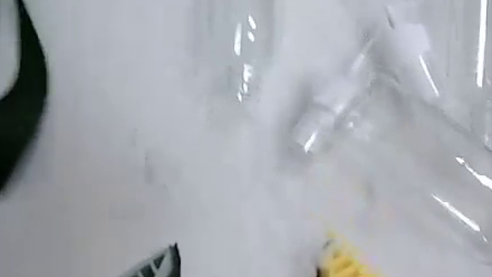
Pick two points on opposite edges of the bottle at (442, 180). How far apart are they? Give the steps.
True size: about 4.5 cm
Edges: (422, 214), (470, 135)
Apparent size = sqrt((470 - 422)^2 + (214 - 135)^2) = 92 px
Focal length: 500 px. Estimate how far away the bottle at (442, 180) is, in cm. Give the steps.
Distance from the camera = focal length * true size / apparent size = 500 * 4.5 / 92 = 24.5 cm
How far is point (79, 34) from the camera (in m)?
0.347
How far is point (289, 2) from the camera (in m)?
0.297
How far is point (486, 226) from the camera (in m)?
0.237
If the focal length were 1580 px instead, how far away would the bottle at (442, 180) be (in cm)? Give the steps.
Distance from the camera = focal length * true size / apparent size = 1580 * 4.5 / 92 = 77.3 cm
